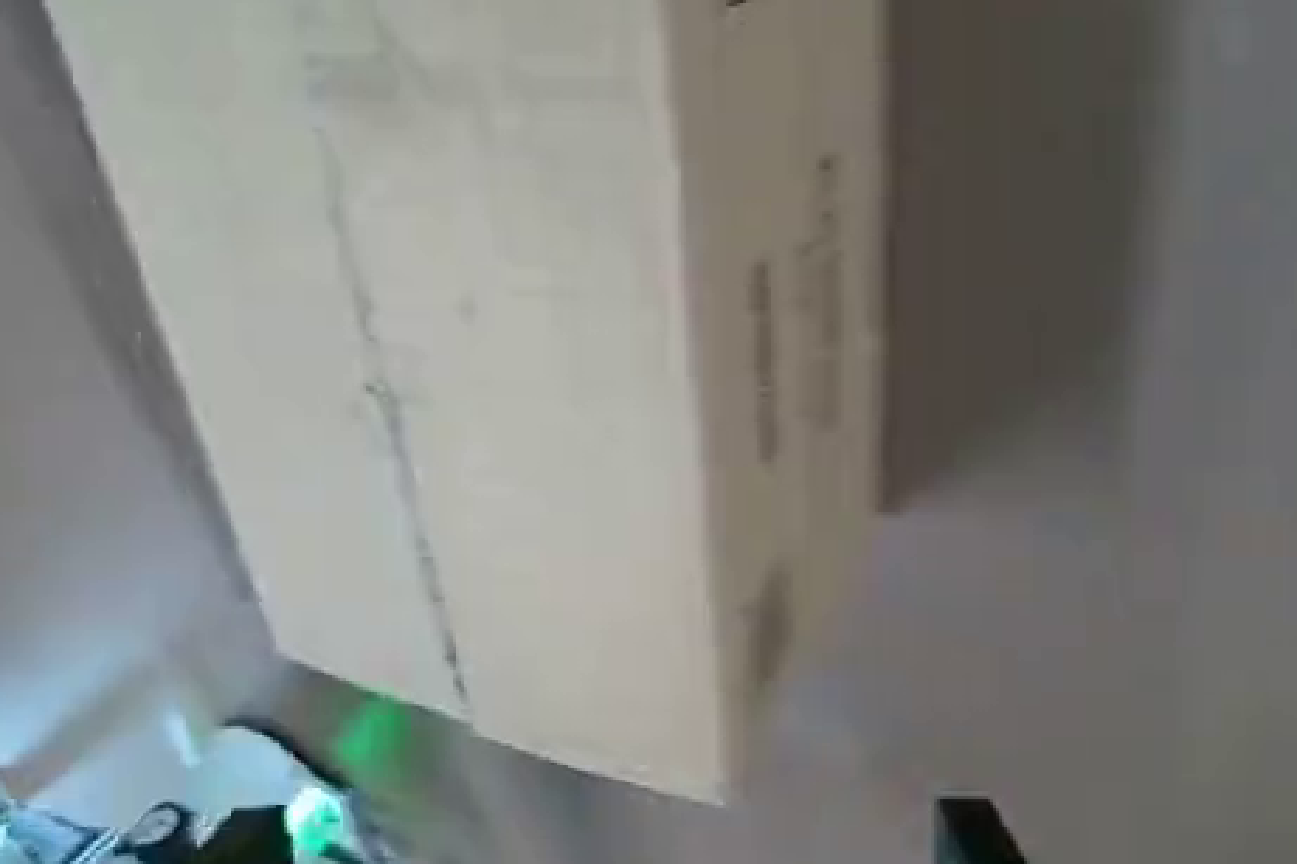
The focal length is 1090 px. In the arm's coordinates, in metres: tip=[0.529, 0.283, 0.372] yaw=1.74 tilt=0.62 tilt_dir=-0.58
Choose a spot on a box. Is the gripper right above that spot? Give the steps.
Box: at (485, 113)
Going straight down, the gripper lands at: (1063, 124)
Gap right in the picture ≈ -0.131 m
Gap up in the picture ≈ 0.043 m
Picture right, in the arm's axes = (cos(yaw), sin(yaw)) = (cos(1.74), sin(1.74)) = (-0.168, 0.986)
Picture up, in the arm's axes = (-sin(yaw), cos(yaw)) = (-0.986, -0.168)
Move = gap right · picture right + gap up · picture up = -0.131 · (-0.168, 0.986) + 0.043 · (-0.986, -0.168) = (-0.020, -0.136) m
Goal = tip + move = (0.529, 0.283) + (-0.020, -0.136) = (0.509, 0.147) m
Length of the move = √((-0.020)² + (-0.136)²) = 0.137 m
Lined up (within 0.02 m)? 0.137 ≥ 0.02, so no
